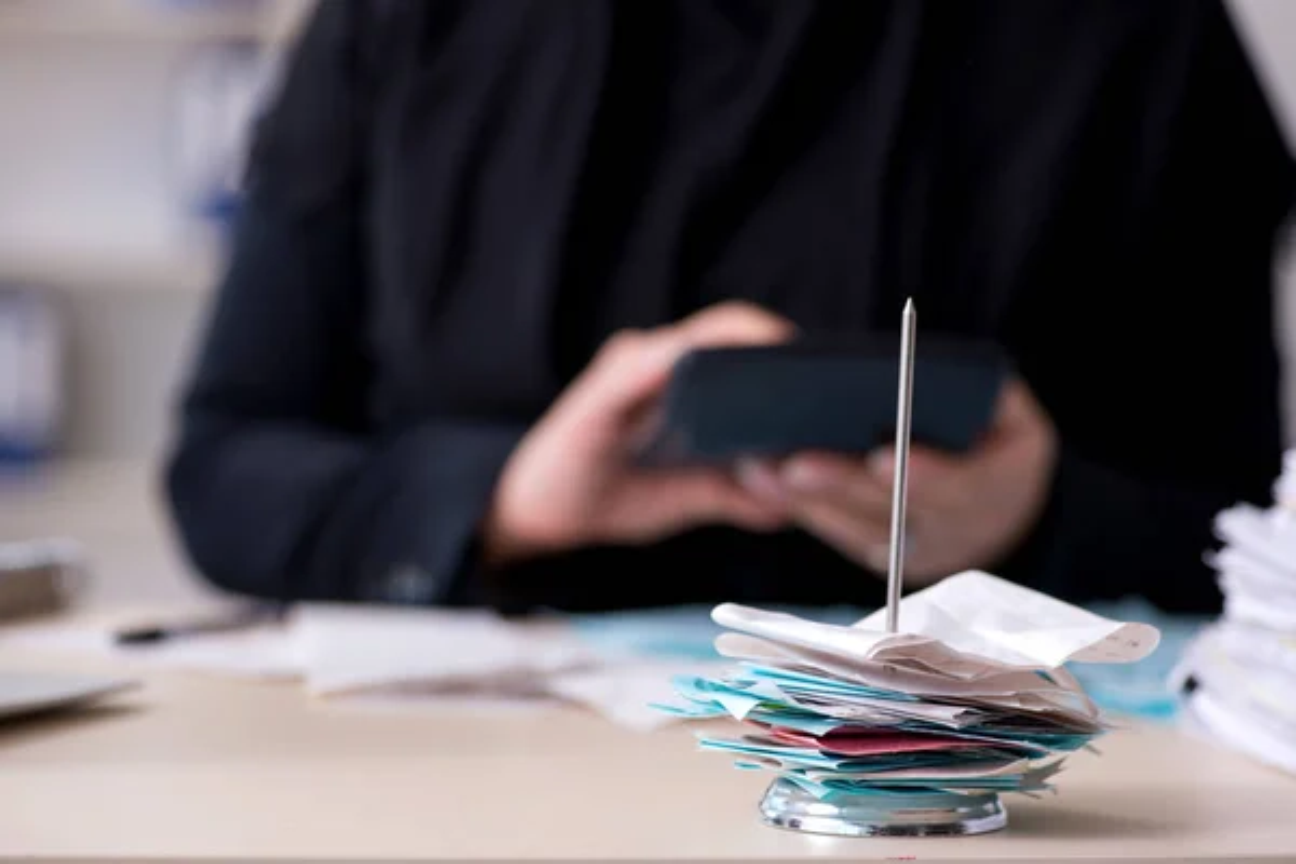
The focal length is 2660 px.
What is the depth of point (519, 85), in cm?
151.6
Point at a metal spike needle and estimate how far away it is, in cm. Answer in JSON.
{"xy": [899, 476], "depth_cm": 80.7}
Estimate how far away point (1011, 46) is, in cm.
148.7
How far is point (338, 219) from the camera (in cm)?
156.9
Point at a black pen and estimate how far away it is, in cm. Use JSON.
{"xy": [199, 625], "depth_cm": 126.3}
